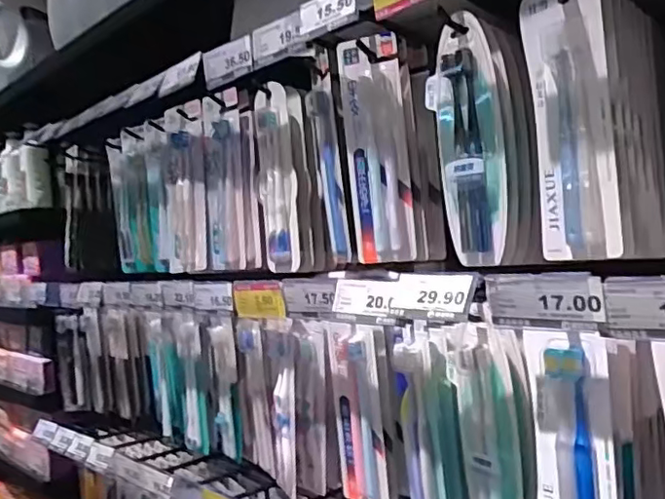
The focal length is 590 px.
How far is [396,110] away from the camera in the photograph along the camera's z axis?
0.607 metres

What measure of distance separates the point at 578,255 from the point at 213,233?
1.607 feet

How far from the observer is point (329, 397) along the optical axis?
27.89 inches

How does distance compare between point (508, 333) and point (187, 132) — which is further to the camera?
point (187, 132)

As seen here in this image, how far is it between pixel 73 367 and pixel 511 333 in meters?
1.006

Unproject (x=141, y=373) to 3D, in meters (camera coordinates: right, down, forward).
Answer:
(-0.365, 0.237, 1.124)

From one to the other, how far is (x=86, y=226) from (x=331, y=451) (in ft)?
2.330

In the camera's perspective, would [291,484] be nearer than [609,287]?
No

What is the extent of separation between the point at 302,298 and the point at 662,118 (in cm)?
39.5

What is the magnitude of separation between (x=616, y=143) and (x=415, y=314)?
21.9cm

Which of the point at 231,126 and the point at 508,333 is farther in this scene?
the point at 231,126

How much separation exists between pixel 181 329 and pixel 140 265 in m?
0.146

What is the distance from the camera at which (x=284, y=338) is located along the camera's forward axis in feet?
2.262

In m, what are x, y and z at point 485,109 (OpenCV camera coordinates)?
(0.140, -0.128, 0.540)

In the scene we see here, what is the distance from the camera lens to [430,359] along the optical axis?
0.596 m

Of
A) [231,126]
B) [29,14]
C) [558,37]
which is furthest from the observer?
[29,14]

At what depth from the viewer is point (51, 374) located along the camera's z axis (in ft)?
4.074

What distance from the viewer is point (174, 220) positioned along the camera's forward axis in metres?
0.873

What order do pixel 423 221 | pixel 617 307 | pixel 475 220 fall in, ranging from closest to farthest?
pixel 617 307
pixel 475 220
pixel 423 221

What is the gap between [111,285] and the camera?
95.9 cm

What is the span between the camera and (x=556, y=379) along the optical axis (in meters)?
0.473

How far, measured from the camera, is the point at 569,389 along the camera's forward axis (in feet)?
1.551

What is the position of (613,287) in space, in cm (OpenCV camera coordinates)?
(19.4, 2.6, 40.6)
